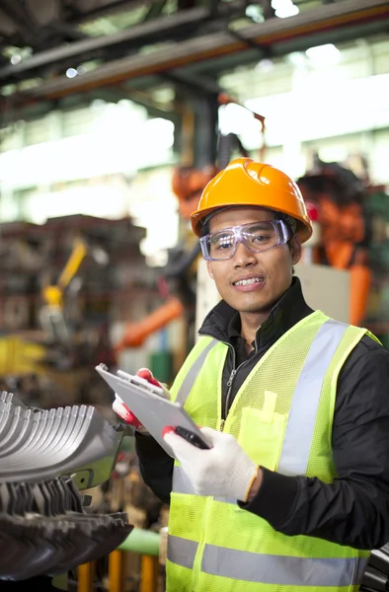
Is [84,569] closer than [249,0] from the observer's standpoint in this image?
Yes

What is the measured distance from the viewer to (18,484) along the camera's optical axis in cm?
132

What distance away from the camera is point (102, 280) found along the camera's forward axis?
761 centimetres

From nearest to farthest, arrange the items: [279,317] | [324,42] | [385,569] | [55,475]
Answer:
[55,475]
[279,317]
[385,569]
[324,42]

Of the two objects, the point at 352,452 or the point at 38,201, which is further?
the point at 38,201

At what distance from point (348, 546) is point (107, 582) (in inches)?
84.5

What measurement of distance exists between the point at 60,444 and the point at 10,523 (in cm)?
43

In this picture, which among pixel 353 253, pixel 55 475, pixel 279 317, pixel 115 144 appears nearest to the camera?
pixel 55 475

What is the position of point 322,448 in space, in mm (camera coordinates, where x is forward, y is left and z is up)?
(1696, -316, -377)

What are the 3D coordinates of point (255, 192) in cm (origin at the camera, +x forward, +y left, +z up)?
(197, -17, 30)

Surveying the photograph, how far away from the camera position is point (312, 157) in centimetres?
596

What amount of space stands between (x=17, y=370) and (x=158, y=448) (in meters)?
6.00

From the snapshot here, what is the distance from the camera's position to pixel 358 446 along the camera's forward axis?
1.60 meters

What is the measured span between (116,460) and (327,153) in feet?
22.6

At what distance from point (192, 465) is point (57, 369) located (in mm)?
6164

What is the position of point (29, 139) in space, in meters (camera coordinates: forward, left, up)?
(11.59, 2.79, 2.64)

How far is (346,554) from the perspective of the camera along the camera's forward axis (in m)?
1.72

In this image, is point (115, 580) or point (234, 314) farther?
point (115, 580)

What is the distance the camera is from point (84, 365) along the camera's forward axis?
7.37 m

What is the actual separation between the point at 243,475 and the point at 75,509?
0.36 metres

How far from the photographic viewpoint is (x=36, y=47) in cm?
627

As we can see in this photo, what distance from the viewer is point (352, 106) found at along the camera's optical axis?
305 inches

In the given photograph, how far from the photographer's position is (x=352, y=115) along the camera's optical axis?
774cm
